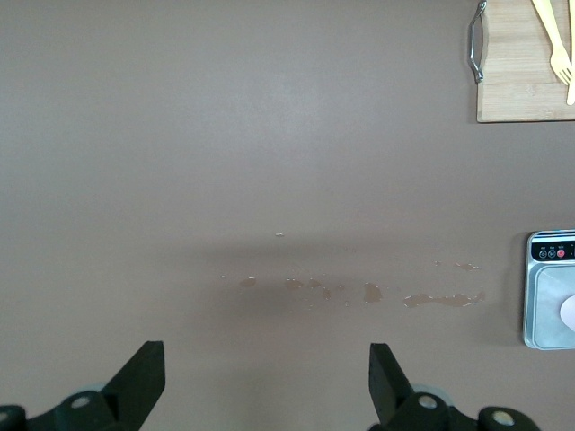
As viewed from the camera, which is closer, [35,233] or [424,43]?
[424,43]

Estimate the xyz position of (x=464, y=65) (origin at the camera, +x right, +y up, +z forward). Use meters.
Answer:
(0.269, 0.237, 0.534)

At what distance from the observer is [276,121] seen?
0.544 meters

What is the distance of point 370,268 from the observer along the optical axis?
0.579m

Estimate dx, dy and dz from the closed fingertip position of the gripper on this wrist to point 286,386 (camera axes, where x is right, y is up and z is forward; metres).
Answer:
(0.003, -0.231, 0.444)

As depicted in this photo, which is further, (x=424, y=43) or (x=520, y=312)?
(x=520, y=312)

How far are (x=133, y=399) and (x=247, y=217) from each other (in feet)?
1.473

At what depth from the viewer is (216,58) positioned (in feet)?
1.735

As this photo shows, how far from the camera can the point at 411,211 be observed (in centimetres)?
56.6

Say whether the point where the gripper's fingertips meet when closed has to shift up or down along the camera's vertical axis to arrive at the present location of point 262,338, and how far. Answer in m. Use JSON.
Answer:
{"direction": "down", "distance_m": 0.141}

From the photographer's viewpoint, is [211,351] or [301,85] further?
[211,351]

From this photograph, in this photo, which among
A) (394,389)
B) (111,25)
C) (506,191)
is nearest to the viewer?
(394,389)

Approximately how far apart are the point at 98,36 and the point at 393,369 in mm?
613

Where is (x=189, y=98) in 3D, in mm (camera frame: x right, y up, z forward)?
(-157, 188, 537)

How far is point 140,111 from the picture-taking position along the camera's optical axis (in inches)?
21.22

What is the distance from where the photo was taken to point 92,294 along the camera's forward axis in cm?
58.1

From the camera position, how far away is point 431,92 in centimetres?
53.9

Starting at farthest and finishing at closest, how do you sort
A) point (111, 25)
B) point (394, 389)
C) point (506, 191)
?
point (506, 191)
point (111, 25)
point (394, 389)

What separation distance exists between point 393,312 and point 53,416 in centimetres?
55.5

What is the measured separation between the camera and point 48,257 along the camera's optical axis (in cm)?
57.1

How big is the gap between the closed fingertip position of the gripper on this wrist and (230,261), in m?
0.421

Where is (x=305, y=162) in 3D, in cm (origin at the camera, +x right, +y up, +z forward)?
(2.5, 9.0, 55.4)

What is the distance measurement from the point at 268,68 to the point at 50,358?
2.001 feet

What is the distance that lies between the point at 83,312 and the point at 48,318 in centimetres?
6.1

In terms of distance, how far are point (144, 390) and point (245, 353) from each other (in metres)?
0.498

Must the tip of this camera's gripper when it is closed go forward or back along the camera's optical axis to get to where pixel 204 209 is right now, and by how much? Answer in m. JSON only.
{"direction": "forward", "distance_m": 0.398}

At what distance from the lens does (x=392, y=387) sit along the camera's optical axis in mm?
115
